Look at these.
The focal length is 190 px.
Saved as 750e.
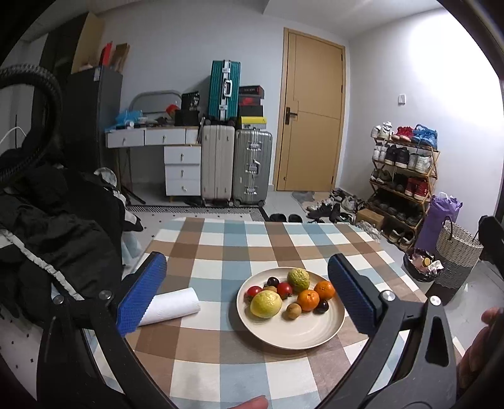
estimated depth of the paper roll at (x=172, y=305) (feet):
0.9
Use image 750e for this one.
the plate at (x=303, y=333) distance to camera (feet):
0.8
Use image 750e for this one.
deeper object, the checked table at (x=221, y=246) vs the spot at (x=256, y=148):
spot at (x=256, y=148)
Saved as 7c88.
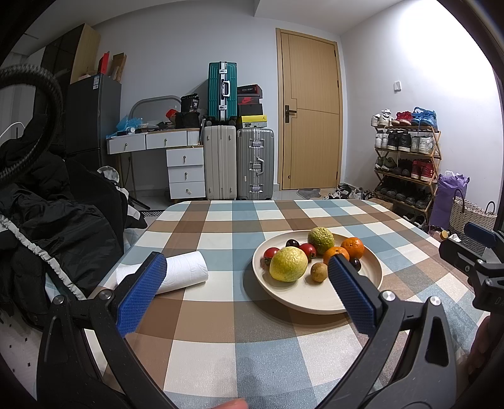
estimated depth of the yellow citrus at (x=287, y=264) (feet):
0.8
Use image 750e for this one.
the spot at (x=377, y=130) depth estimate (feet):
4.8
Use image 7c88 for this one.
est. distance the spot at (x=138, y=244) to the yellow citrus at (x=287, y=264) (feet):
0.9
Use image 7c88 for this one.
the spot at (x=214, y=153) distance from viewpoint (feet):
5.6
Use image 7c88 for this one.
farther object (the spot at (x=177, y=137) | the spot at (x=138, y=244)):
spot at (x=177, y=137)
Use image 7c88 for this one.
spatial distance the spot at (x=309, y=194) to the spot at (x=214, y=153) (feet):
4.0
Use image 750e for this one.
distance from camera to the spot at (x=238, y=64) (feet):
4.9
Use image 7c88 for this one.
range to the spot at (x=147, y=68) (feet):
5.6
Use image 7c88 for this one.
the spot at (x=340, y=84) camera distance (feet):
7.0
